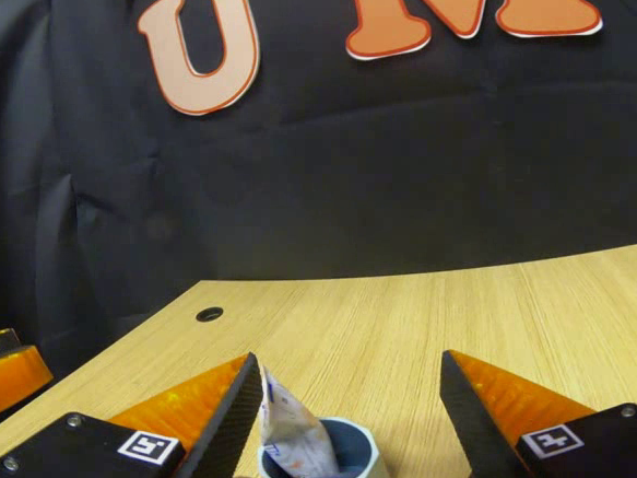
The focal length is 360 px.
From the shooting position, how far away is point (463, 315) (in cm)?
40.3

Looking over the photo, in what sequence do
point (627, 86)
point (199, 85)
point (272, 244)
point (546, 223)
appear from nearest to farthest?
point (627, 86) < point (546, 223) < point (199, 85) < point (272, 244)

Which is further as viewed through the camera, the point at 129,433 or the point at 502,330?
the point at 502,330

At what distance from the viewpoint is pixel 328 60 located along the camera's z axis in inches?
17.30

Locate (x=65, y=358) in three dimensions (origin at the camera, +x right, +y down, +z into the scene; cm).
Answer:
(-57.7, 31.9, 59.3)

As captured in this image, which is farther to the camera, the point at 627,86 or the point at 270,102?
the point at 270,102

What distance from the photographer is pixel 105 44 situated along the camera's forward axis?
56.2 cm

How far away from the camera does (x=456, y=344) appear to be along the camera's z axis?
35.7cm

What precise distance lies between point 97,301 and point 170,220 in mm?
299

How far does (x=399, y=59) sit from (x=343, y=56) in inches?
3.17

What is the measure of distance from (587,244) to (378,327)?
34.7cm

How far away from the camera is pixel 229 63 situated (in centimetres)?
50.1

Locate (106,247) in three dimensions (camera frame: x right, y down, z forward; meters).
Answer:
(-0.495, 0.033, 0.710)

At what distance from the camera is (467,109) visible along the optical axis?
1.317 ft

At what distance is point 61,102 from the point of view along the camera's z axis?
25.24 inches

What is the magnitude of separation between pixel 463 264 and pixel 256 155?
39.7 centimetres

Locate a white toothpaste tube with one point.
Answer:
(294, 440)

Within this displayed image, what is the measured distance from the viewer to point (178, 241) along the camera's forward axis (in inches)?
29.92
